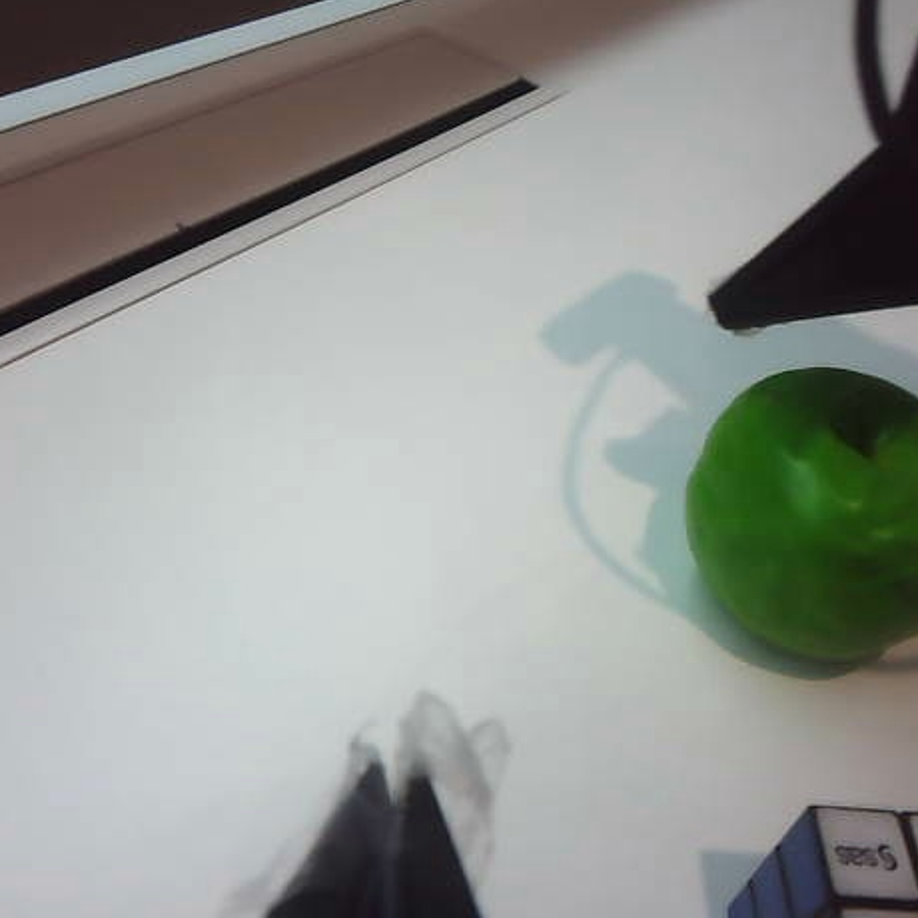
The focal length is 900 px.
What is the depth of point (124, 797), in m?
0.223
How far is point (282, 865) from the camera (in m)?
0.216
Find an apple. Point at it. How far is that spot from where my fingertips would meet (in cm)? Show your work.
Where the fingertips would meet: at (391, 804), depth ≈ 9.5 cm
Apple: at (841, 513), depth ≈ 22.6 cm
Ahead = object depth - fingertip depth = 22.6 - 9.5 = 13.1 cm
Right of the fingertips ≈ 9.9 cm
Down from the fingertips ≈ -2.0 cm
Straight-line distance = √(ahead² + right² + down²) = √(13.1² + 9.9² + (-2.0)²) = 16.5 cm
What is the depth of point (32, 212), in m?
0.393
